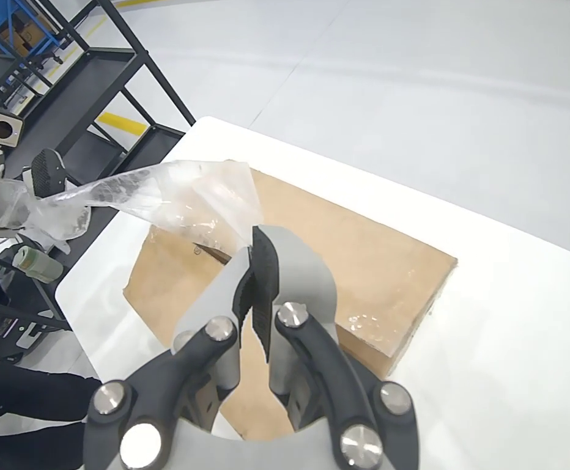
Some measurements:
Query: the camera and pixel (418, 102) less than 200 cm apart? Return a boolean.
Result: True
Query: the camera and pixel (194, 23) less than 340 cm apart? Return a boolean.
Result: True
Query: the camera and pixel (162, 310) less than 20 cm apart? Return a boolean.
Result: False
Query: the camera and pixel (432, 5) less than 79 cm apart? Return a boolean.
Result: False
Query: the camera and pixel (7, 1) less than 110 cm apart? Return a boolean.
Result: False
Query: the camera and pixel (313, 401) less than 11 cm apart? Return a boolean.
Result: True
